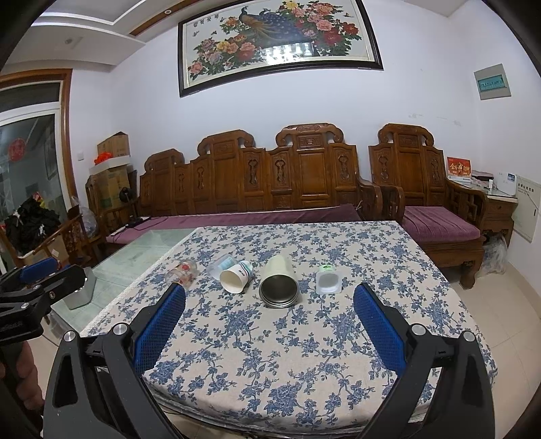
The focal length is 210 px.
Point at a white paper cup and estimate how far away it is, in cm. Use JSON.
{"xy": [233, 279], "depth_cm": 51.9}
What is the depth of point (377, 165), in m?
1.394
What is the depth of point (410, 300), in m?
0.394
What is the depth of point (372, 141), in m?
1.389
